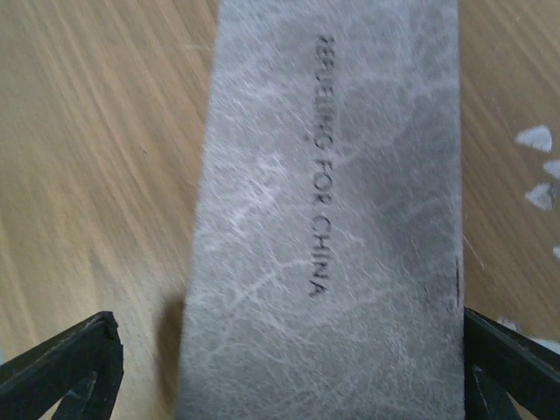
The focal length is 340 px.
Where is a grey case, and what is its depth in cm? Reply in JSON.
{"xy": [324, 311], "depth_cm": 8.1}
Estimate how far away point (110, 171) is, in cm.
12.3
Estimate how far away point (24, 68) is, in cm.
13.2
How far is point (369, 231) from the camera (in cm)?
8.2
